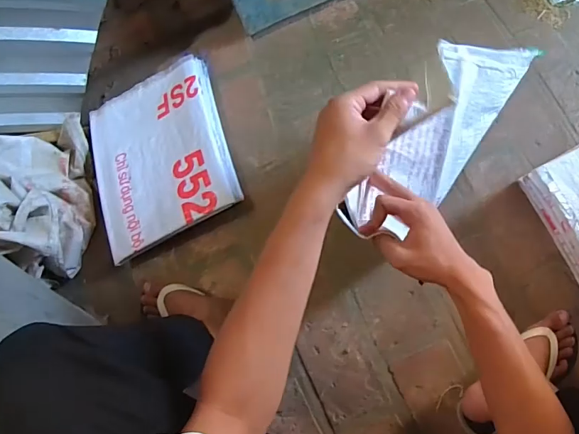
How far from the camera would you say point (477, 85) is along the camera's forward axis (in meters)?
0.612

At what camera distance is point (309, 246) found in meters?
0.386

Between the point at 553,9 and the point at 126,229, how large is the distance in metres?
1.021

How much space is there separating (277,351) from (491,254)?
463 millimetres

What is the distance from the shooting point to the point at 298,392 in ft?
2.276

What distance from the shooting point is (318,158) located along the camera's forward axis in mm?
383

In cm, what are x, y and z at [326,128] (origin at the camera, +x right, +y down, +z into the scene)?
(3.2, -8.2, 39.7)

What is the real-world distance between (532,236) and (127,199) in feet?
2.476

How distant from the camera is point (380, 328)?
69.4 centimetres

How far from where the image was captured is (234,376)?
0.360 m

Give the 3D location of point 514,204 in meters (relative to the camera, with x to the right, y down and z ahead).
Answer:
(0.393, -0.022, 0.693)

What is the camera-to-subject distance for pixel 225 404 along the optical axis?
0.356 metres

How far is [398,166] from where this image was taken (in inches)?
23.34

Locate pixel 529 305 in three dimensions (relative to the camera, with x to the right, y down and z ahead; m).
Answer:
(0.394, 0.153, 0.639)

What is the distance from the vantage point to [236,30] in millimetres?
956
